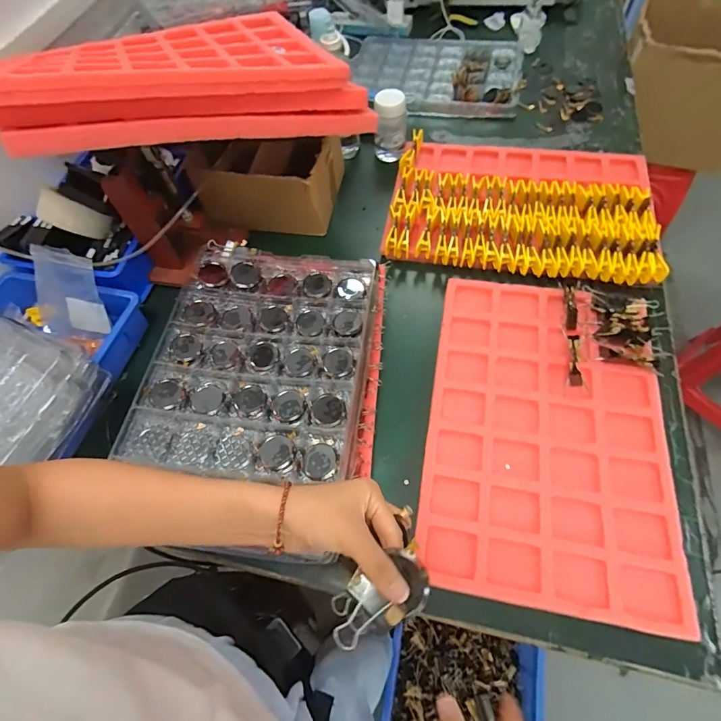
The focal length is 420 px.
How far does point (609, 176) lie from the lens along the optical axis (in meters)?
0.872

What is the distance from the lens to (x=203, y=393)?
594mm

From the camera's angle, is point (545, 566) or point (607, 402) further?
point (607, 402)

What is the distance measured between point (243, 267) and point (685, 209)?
5.964 ft

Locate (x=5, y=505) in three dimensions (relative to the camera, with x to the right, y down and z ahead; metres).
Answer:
(-0.249, 0.102, 0.295)

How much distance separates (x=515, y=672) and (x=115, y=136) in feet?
4.564

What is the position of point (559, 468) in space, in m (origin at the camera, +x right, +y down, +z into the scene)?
(0.279, 0.152, 0.590)

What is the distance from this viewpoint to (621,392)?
63.9 centimetres

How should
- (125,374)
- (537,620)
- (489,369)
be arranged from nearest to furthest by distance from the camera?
1. (537,620)
2. (489,369)
3. (125,374)

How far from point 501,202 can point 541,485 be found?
0.527 meters

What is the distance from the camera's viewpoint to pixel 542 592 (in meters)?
0.516

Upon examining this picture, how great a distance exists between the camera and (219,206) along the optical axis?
0.818 m

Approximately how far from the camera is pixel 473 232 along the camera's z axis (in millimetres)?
789

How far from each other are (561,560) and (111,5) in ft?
4.520

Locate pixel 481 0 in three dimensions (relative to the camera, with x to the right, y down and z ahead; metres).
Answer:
(0.367, -1.097, 1.282)

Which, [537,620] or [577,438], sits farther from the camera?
[577,438]

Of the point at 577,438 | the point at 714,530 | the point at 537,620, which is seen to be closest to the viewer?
the point at 537,620

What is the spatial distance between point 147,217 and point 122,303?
16.5 centimetres

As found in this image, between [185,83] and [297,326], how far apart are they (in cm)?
34.0

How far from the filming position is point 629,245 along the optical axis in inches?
28.82

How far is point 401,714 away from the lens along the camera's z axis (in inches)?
39.55

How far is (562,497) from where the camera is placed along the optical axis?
56.9 cm

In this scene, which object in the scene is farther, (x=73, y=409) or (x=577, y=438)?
(x=577, y=438)
